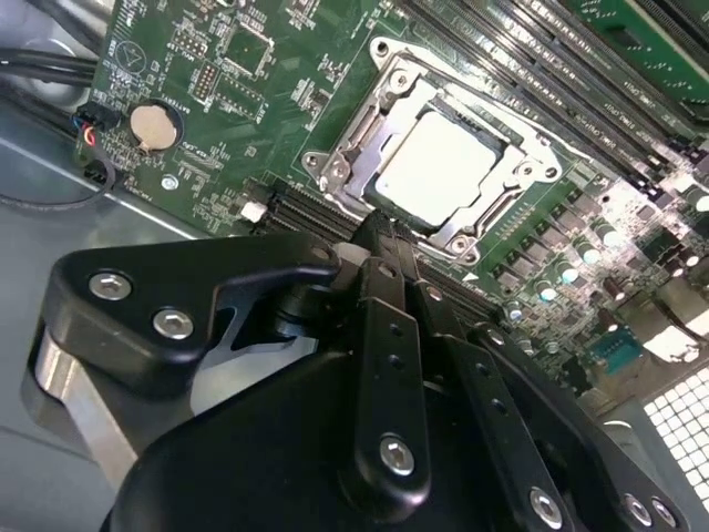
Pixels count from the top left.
1. Edge to edge, how wide is the pale beige-silver cpu (metres)? Format: JSON
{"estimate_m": 0.044}
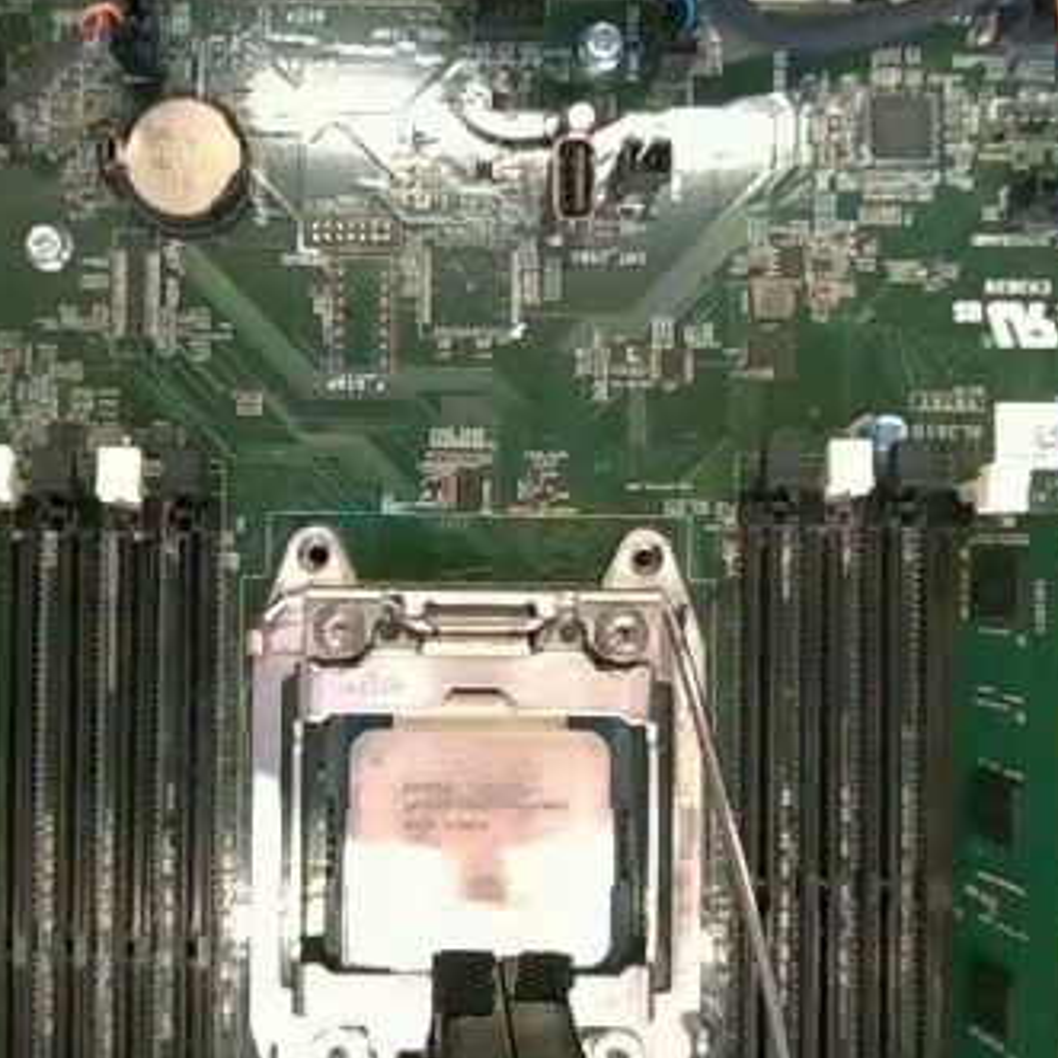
2. Edge to edge, how wide is the round silver battery (metres)? Format: JSON
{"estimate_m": 0.023}
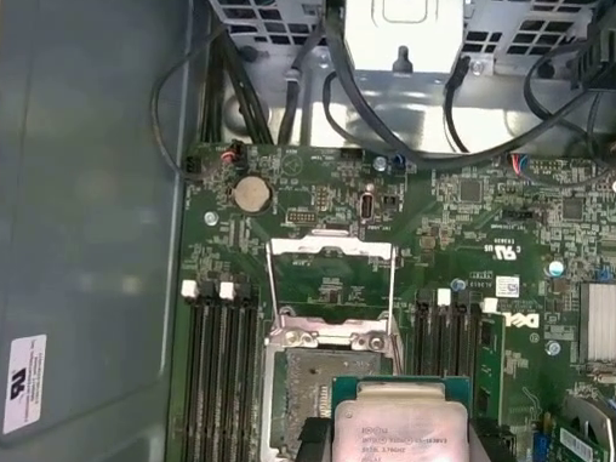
3. Edge to edge, how wide is the coin cell battery (metres)? Format: JSON
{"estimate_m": 0.022}
